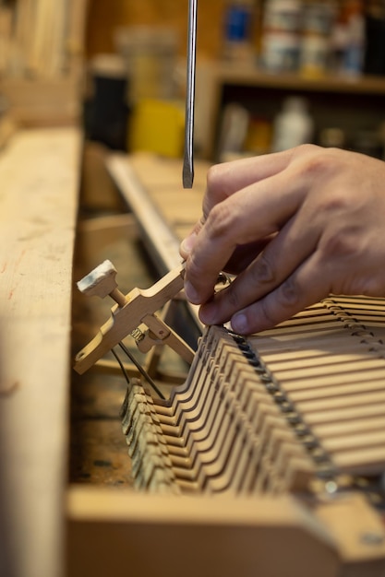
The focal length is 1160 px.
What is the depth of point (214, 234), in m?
0.86
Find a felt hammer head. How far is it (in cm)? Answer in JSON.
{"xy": [99, 280], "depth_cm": 86.8}
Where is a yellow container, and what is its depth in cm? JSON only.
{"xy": [157, 127], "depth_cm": 212.1}
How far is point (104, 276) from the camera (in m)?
0.87
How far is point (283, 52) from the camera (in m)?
2.23
